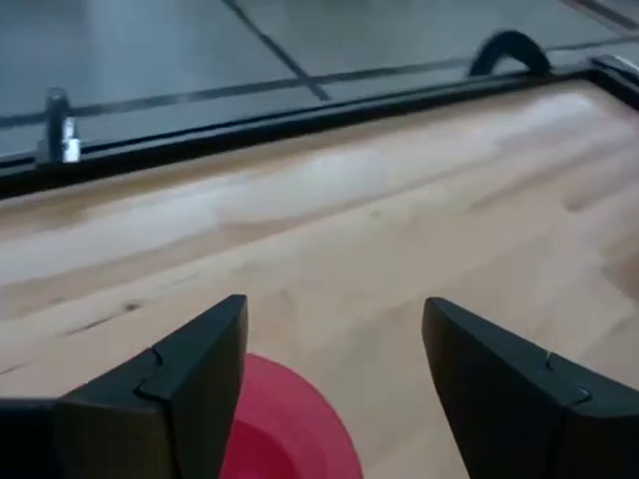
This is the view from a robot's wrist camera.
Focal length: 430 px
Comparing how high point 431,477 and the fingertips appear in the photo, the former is lower.
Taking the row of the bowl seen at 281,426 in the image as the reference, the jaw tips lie above it.
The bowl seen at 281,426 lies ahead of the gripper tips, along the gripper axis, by 8.3 cm.
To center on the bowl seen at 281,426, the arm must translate left.
